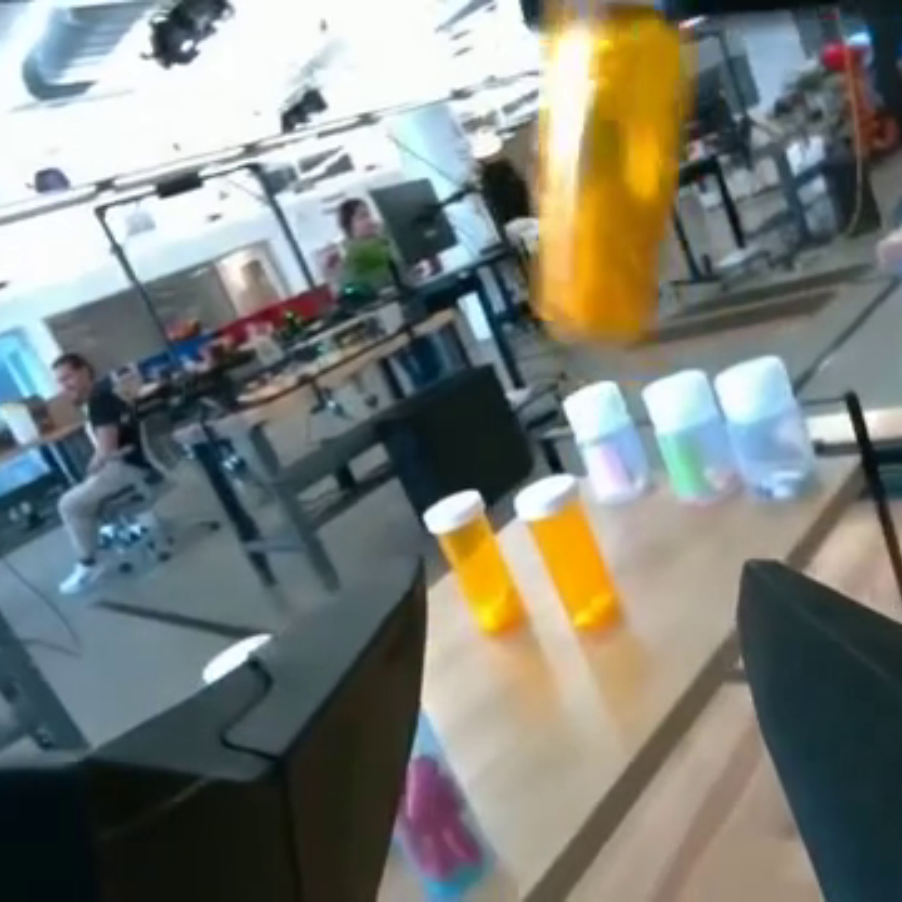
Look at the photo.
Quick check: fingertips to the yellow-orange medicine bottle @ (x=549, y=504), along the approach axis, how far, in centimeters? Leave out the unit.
19.8

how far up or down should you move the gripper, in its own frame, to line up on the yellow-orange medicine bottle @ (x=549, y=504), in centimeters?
down 7.1

